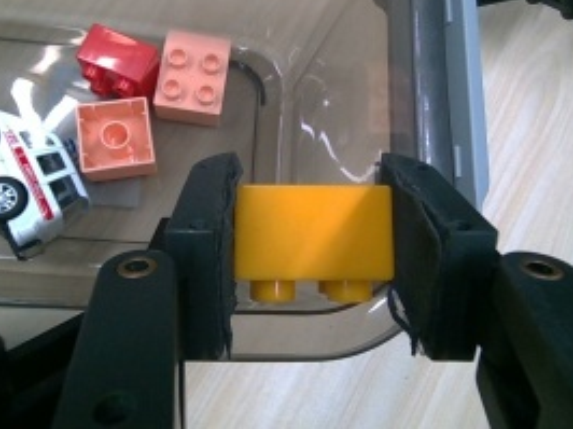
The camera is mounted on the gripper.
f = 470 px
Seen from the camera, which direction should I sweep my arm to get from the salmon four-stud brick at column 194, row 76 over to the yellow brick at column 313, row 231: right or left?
Right
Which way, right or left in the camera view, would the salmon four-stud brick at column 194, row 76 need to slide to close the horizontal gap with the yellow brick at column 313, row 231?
Right
